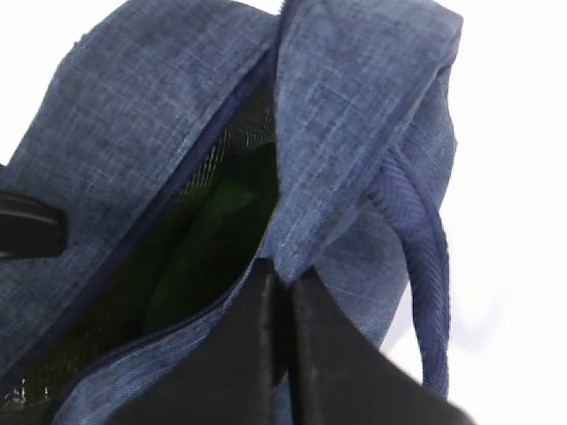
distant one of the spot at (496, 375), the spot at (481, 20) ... the spot at (481, 20)
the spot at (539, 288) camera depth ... 297 mm
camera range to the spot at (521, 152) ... 343 mm
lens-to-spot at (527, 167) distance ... 337 mm
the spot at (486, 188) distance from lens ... 338 mm
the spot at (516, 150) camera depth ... 345 mm
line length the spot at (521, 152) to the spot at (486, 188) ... 41 mm
